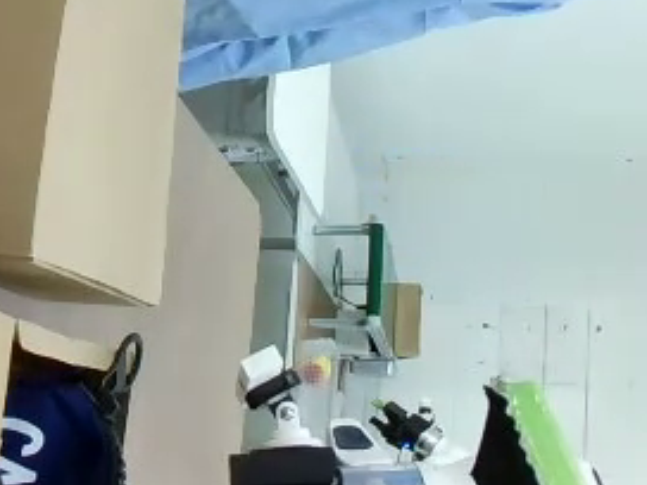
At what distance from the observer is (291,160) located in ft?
5.430

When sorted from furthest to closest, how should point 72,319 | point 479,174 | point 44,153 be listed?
point 479,174 > point 72,319 > point 44,153

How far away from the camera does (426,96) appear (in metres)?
3.831

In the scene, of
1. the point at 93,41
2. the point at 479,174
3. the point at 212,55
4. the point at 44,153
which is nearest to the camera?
the point at 44,153

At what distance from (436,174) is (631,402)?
147.1cm

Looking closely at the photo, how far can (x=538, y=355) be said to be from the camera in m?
3.916

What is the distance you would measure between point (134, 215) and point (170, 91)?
104 mm

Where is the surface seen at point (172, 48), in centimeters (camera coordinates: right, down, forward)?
(-10.6, -13.8, 59.7)

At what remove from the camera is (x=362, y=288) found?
252.4cm

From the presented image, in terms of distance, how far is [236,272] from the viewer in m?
1.137

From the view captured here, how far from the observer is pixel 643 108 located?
3.686 m

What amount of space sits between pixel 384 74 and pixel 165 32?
319.8 centimetres

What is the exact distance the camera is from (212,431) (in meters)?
1.056

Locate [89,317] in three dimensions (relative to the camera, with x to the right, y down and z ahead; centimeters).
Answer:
(-19.2, 6.3, 69.3)

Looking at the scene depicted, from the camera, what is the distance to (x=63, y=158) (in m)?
0.446

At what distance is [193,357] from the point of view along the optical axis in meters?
0.976

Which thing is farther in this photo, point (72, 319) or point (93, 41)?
point (72, 319)

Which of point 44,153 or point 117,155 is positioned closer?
point 44,153

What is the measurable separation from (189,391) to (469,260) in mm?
3288

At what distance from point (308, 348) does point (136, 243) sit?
1.710m

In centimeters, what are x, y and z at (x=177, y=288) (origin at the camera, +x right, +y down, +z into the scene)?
(-15.4, 5.0, 90.6)

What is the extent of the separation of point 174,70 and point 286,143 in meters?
1.025
